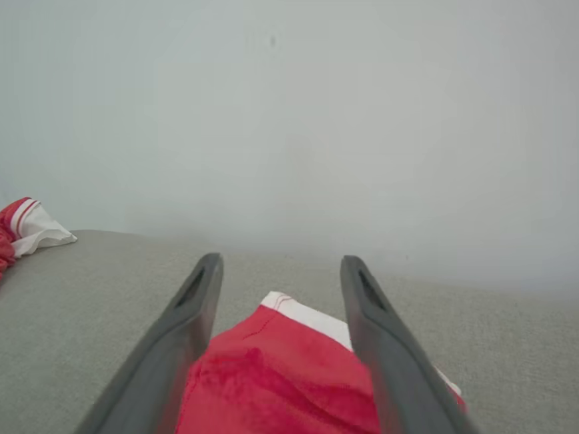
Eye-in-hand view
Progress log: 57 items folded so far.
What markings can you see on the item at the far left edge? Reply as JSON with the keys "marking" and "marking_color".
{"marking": "stripes", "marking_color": "white"}
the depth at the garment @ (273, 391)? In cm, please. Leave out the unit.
19.4
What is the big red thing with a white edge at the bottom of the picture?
It is a piece of red fabric with a white border, possibly a garment or a cloth.
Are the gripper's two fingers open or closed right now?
The gripper's two fingers are open, with a gap between them.
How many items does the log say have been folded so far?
The log says 57 items have been folded so far.
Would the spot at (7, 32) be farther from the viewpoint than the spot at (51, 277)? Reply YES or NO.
YES.
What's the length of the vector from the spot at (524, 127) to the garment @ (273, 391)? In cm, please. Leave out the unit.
38.9
